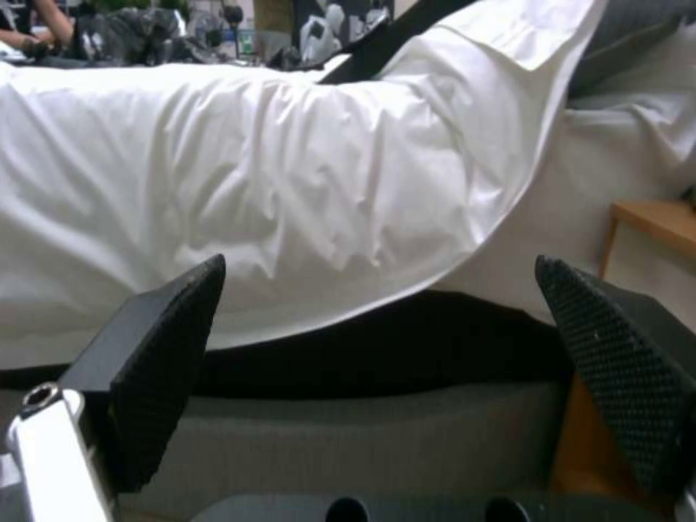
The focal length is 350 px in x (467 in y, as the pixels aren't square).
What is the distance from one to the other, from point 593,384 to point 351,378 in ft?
1.617

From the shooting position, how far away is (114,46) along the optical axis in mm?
854

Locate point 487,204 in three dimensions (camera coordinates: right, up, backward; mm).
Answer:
(146, 47, -384)

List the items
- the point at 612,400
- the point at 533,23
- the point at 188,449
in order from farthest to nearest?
the point at 188,449
the point at 533,23
the point at 612,400

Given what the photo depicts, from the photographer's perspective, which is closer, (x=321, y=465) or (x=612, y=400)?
(x=612, y=400)

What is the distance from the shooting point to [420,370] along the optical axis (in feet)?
1.913

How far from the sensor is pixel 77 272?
1.494 feet

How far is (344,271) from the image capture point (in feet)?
1.344

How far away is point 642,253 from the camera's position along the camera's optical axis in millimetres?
456

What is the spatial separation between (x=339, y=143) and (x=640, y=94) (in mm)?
412

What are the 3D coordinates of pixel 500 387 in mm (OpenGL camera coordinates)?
(261, -167, -626)

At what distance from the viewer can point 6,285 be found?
45.4 centimetres

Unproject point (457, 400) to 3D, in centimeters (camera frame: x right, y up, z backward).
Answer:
(18.0, -18.0, -61.3)

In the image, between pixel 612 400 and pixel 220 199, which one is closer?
pixel 612 400

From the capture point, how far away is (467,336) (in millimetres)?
563

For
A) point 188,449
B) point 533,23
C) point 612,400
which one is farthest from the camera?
point 188,449

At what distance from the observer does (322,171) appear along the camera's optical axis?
0.405m

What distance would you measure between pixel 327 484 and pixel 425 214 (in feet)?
1.382

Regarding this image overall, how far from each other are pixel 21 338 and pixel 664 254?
837 mm

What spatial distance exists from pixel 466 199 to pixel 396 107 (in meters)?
0.116

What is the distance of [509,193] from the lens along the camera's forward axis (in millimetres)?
382

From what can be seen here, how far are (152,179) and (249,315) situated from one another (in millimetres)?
168

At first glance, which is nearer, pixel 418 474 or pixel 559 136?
pixel 559 136
